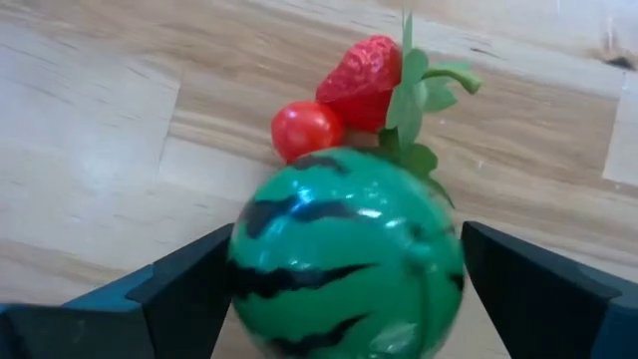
is the small red tomato at pixel (306,126) on the right or left of the robot hand in this shot?
Answer: Left
Going by the picture alone, is the green ball up or down from the strawberry at pixel (355,89)? One word.
Answer: Down
The small red tomato at pixel (306,126) doesn't move. Which direction in the frame, up or down, does the green ball have to travel to reach it?
Answer: Up
Depth check: is the green ball closer to or farther from the camera than the small red tomato at pixel (306,126) is? Answer closer or farther.
Answer: Closer
To get the strawberry at pixel (355,89) over to the green ball, would it have to move closer to the camera or farther from the camera?
Answer: Closer
